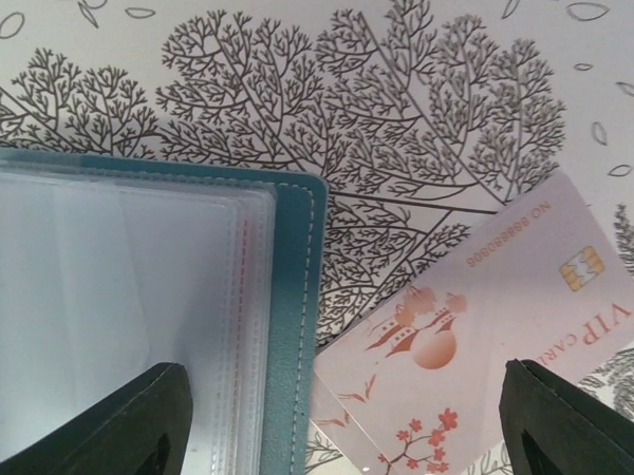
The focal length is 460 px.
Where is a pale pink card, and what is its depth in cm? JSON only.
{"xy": [504, 318], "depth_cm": 12.6}
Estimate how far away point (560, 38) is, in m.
0.12
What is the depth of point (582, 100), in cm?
12.1
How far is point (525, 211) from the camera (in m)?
0.12
